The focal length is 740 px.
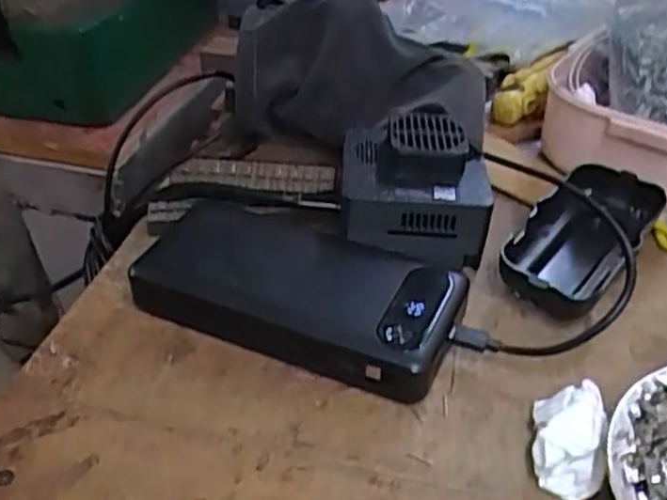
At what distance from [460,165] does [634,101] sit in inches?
4.70

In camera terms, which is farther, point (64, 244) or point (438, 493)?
point (64, 244)

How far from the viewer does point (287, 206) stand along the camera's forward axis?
0.393 meters

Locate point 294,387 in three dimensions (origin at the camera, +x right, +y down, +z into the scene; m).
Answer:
(-0.017, 0.061, 0.328)

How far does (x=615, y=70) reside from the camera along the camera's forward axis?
1.402 feet

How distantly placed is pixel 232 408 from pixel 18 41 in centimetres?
39.3

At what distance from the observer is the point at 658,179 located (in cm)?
39.8

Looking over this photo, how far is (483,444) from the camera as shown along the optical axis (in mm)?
304

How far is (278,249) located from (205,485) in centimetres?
12.6

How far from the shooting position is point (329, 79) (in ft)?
1.391

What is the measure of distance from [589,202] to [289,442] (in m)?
0.212

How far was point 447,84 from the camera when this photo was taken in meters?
0.432

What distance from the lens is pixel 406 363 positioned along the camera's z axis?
30.7 centimetres

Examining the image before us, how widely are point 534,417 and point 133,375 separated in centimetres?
17.4

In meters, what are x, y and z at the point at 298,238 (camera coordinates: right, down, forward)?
(-0.018, -0.006, 0.376)

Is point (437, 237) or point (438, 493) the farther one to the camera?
point (437, 237)

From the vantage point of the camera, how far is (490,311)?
0.365m

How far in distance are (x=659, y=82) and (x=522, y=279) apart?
5.90 inches

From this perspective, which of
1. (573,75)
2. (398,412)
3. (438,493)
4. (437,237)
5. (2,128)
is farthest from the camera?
(2,128)

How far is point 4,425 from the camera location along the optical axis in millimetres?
309

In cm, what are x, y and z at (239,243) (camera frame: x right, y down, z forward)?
(-4.8, -0.3, 37.8)

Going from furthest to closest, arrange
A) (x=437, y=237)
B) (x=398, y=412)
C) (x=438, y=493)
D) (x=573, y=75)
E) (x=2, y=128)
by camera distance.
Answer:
(x=2, y=128) → (x=573, y=75) → (x=437, y=237) → (x=398, y=412) → (x=438, y=493)

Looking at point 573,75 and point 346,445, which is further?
point 573,75
